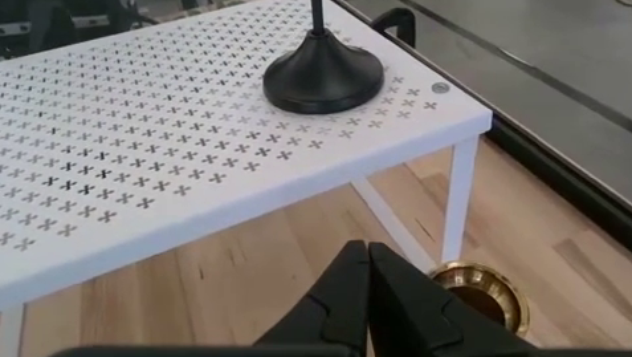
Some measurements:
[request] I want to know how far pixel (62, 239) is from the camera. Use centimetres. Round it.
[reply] I'd say 17 centimetres.
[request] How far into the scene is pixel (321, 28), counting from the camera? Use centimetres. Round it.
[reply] Depth: 22 centimetres.
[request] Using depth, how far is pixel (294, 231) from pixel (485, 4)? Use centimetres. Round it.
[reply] The distance is about 290 centimetres.
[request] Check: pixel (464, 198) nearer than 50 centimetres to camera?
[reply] yes
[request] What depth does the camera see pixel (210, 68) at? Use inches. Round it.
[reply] Its depth is about 11 inches.
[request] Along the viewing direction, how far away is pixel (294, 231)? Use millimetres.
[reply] That's 369 millimetres.
